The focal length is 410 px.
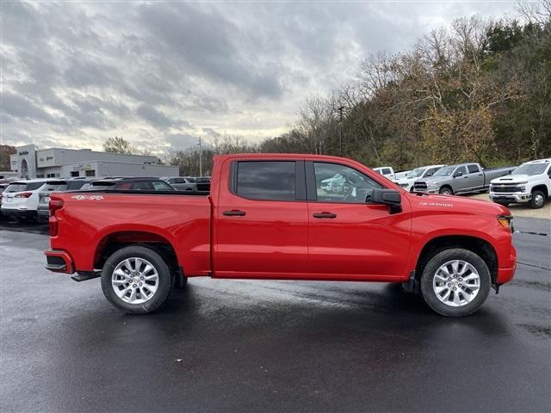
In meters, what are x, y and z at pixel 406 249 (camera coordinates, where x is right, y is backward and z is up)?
(1.52, -4.72, -0.50)

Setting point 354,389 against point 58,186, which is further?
point 58,186

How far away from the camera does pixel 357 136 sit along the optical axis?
60438 mm

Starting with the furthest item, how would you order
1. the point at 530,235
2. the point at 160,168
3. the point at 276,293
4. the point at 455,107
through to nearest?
the point at 160,168 > the point at 455,107 > the point at 530,235 > the point at 276,293

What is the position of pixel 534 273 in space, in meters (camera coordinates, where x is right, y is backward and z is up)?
(4.51, -7.12, -1.16)

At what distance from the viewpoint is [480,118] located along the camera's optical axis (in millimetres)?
30797

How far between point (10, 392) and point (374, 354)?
3121 millimetres

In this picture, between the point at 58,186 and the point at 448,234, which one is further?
the point at 58,186

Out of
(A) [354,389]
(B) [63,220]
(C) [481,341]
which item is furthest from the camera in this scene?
(B) [63,220]

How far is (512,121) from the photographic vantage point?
3369cm

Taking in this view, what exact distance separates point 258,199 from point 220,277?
1.06m

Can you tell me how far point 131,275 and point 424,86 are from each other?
38366mm

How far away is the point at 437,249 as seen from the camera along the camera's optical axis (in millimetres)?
4957

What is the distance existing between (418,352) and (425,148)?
3549 centimetres

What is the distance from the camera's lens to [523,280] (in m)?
6.58

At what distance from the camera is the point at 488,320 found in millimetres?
4762

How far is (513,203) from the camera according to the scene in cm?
1836

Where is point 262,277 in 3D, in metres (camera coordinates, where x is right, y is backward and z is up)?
(-0.16, -4.93, -0.86)

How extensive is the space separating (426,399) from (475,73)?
37.6 meters

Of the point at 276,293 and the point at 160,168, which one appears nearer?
the point at 276,293

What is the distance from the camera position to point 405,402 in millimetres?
3082

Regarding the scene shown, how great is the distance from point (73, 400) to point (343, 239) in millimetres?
3025

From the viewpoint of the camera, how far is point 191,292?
6.07m
